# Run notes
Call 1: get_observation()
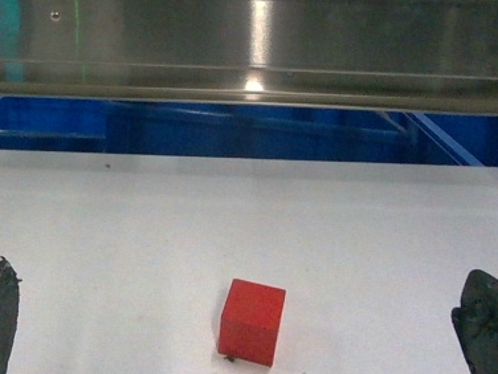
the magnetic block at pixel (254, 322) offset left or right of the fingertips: Right by 1.1 inches
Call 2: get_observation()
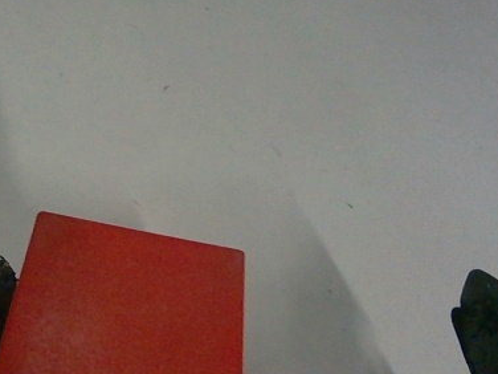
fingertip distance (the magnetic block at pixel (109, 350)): 1.3 inches
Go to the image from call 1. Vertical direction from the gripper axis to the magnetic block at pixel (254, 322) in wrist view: Down
